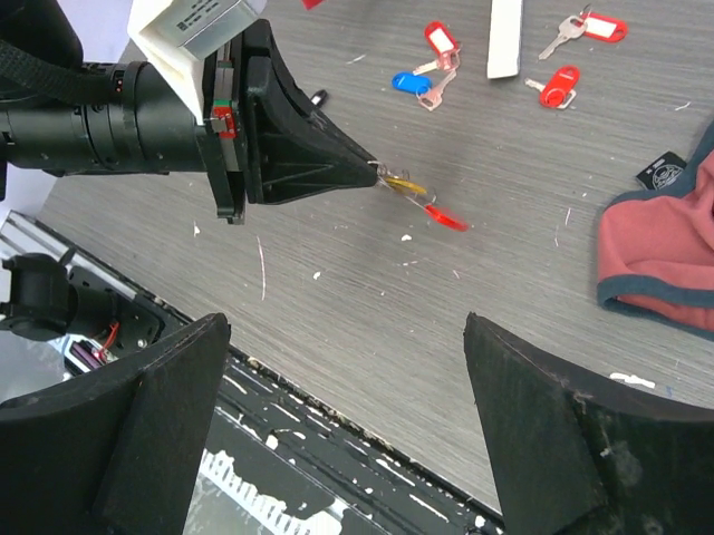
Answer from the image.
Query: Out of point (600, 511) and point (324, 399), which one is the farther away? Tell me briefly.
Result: Point (324, 399) is further.
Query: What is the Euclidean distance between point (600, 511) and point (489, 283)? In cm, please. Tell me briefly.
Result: ~35.5 centimeters
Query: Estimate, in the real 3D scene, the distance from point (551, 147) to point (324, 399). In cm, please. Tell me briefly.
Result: Somewhere around 33.6 centimeters.
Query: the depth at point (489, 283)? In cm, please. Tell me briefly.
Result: Roughly 41.5 centimeters from the viewpoint.
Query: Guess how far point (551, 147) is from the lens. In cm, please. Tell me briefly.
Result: Close to 42.0 centimeters.
